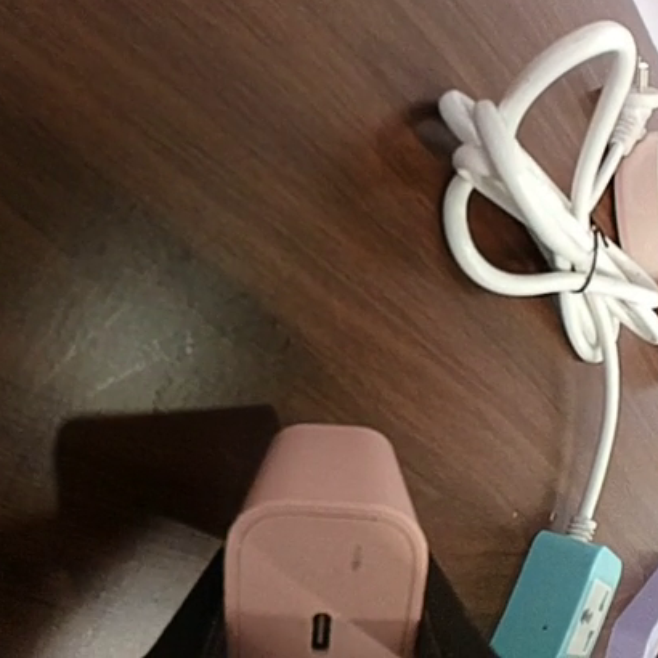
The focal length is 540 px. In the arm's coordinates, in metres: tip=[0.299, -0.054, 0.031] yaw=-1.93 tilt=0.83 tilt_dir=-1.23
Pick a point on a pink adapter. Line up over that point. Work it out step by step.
Pink adapter: at (326, 549)
Where the gripper would land: (241, 527)
Offset right in the image: about -0.018 m (measured parallel to the ground, though from here the point appears right of the landing spot)
Offset up in the image: about 0.017 m (measured parallel to the ground, though from here the point appears below the landing spot)
Image right, in the arm's axes = (cos(yaw), sin(yaw)) = (cos(-1.93), sin(-1.93)) = (-0.352, -0.936)
Image up, in the arm's axes = (-sin(yaw), cos(yaw)) = (0.936, -0.352)
Move = offset right * image right + offset up * image up = -0.018 * (-0.352, -0.936) + 0.017 * (0.936, -0.352) = (0.022, 0.011) m
New position = tip + move = (0.299, -0.054) + (0.022, 0.011) = (0.321, -0.043) m
Length of the move = sqrt(0.022^2 + 0.011^2) = 0.025 m
Lined up to begin with (within 0.02 m)? 0.025 >= 0.02, so no
